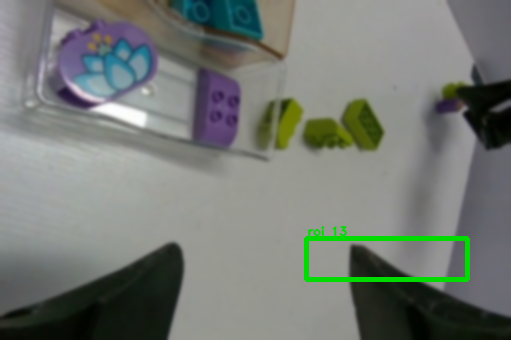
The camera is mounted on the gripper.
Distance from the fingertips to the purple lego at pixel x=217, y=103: 17.9cm.
